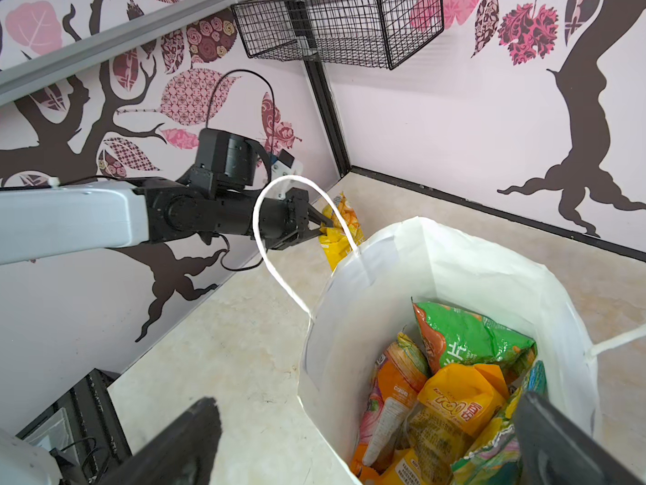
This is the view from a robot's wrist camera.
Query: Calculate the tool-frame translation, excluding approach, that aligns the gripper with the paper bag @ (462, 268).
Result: Go 10.0 centimeters to the right and 7.9 centimeters down.
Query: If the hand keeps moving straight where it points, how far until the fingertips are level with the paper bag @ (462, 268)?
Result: That'd be 19.7 centimeters.
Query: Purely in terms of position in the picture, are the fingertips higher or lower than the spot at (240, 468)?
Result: In the picture, the fingertips appear higher than the spot at (240, 468).
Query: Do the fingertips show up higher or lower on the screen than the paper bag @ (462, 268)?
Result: The fingertips are lower in the shot.
